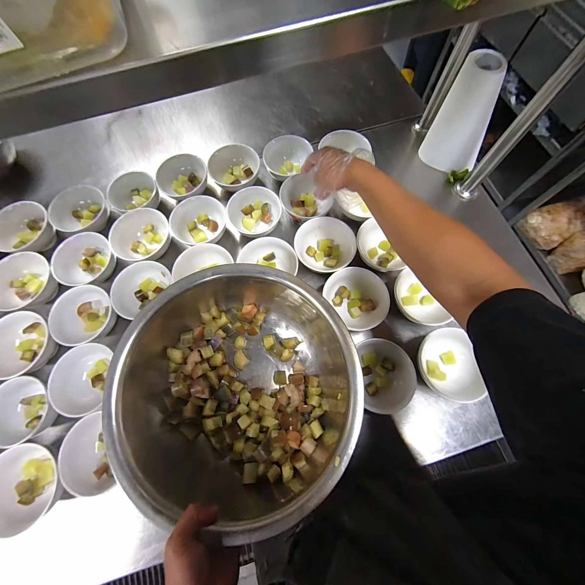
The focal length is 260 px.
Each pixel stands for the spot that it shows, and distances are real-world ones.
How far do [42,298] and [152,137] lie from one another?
19.76 inches

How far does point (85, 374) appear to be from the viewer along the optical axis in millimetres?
473

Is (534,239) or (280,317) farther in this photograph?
(534,239)

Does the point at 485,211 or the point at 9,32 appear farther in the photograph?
the point at 485,211

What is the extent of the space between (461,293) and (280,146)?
508mm

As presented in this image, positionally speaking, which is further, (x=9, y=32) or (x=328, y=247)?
(x=328, y=247)

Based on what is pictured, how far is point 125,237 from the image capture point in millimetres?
556

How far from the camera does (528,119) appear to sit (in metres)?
0.454

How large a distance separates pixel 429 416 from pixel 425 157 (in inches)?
23.81

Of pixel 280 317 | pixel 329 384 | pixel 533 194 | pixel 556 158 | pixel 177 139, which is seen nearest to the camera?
pixel 329 384

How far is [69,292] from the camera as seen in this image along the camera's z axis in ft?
1.663

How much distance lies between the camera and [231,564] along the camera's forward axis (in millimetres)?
286

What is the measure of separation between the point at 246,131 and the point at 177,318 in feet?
1.772

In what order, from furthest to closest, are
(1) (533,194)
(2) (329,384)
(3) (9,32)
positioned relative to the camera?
(1) (533,194)
(2) (329,384)
(3) (9,32)

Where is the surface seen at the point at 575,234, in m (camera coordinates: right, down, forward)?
(1.270, -0.263, 1.178)

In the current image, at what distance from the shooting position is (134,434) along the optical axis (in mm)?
346

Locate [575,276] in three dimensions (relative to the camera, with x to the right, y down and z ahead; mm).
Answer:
(1244, -69, 1155)

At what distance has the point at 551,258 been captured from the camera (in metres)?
1.229

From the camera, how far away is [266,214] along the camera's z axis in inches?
23.25

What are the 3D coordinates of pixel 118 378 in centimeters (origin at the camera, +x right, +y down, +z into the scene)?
(-23.7, 11.7, 35.2)

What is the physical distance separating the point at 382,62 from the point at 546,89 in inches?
21.45

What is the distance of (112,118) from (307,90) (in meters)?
0.570

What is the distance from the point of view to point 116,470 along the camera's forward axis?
30.7 centimetres
